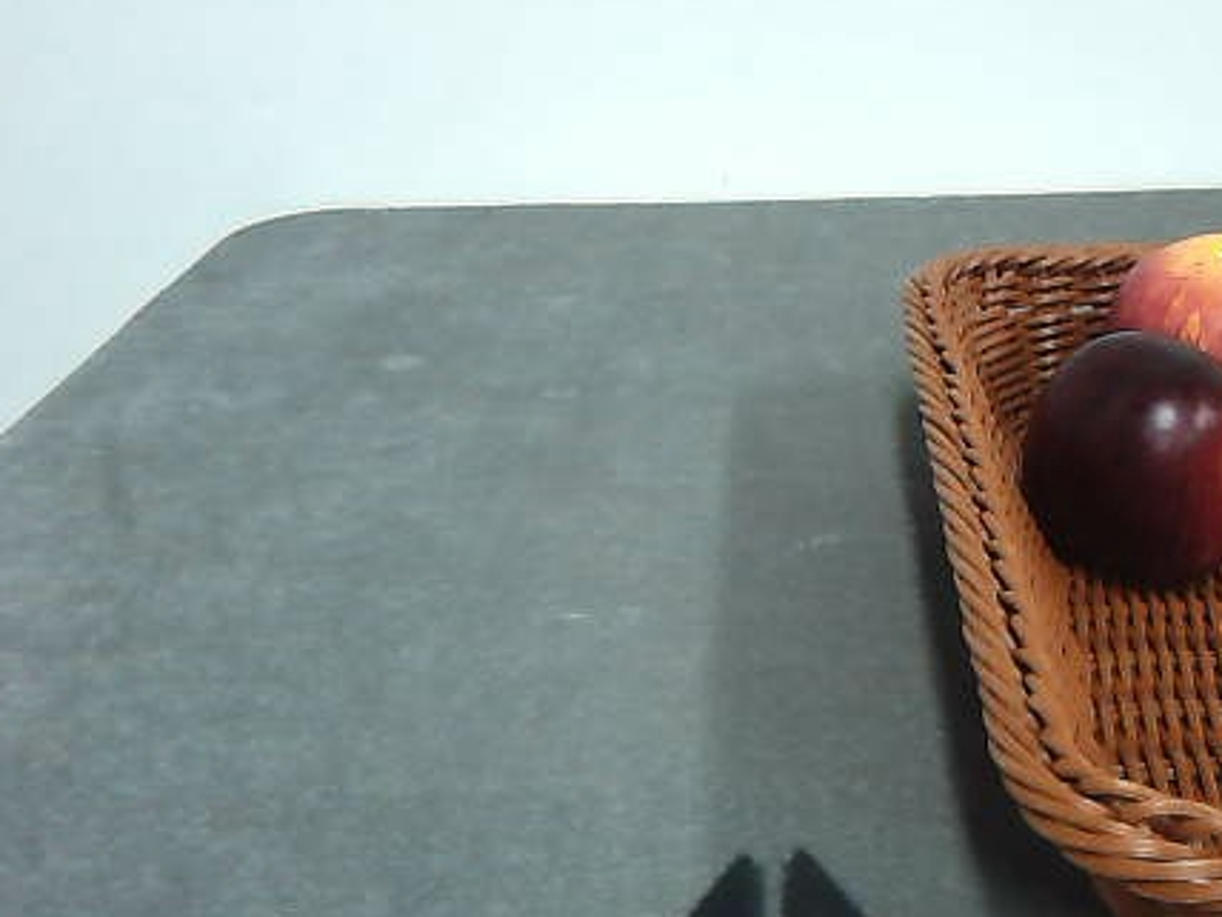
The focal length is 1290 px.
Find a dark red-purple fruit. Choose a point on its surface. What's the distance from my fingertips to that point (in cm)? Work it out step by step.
Where the fingertips would meet: pixel (785, 893), depth ≈ 12.3 cm
Dark red-purple fruit: pixel (1143, 464), depth ≈ 32.4 cm
Ahead = object depth - fingertip depth = 32.4 - 12.3 = 20.1 cm
Right of the fingertips ≈ 9.1 cm
Down from the fingertips ≈ -5.9 cm
Straight-line distance = √(ahead² + right² + down²) = √(20.1² + 9.1² + (-5.9)²) = 22.8 cm
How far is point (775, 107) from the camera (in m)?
0.671
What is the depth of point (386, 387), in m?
0.504
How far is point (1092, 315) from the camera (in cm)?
43.4
